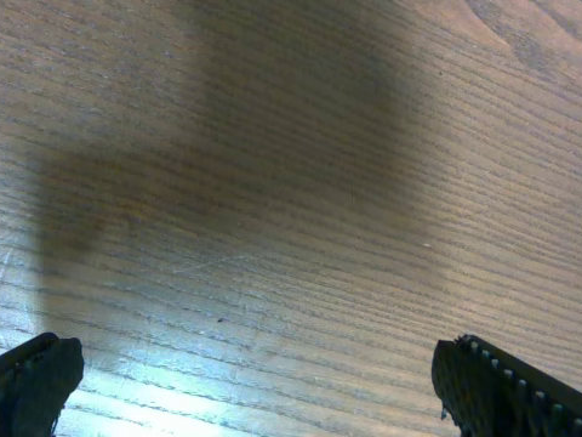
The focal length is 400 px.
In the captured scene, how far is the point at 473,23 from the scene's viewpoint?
0.161 meters

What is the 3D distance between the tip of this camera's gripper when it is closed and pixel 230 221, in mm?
56

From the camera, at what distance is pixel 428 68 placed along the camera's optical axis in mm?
156

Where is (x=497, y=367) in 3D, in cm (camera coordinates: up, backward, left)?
(-3.0, -8.2, -4.1)

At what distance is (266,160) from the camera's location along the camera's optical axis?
0.459 ft

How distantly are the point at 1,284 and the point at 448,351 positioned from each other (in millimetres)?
133

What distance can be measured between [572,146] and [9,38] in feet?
0.725

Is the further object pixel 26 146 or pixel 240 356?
pixel 240 356

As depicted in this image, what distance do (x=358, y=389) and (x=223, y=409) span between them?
0.177 ft

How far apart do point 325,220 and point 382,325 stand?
0.049m

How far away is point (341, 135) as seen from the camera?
14.8 cm

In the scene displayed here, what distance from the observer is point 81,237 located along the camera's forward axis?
12.3 cm

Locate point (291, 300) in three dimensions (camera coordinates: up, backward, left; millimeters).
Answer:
(-30, -147, 0)

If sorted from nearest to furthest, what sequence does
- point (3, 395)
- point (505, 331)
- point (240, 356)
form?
1. point (3, 395)
2. point (240, 356)
3. point (505, 331)

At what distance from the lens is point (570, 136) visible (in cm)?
18.1

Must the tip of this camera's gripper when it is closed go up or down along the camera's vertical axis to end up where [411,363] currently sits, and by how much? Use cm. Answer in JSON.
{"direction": "down", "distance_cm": 2.6}

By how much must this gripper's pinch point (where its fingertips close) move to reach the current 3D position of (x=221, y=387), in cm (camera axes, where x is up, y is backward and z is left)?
(-2.8, -4.7, 1.7)

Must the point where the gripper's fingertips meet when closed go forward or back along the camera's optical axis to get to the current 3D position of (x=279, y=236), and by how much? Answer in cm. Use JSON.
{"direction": "forward", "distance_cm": 4.9}

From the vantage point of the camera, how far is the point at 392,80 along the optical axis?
0.499 ft

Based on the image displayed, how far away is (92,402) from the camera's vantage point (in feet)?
0.420

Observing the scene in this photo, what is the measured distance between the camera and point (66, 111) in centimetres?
11.9

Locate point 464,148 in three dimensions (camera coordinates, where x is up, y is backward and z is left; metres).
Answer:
(0.028, -0.165, -0.070)

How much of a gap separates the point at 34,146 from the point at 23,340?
0.063m

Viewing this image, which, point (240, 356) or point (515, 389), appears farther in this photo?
point (240, 356)

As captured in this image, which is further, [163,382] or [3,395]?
[163,382]

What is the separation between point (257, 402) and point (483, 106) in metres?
0.147

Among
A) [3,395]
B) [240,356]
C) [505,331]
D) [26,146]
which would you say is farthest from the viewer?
[505,331]
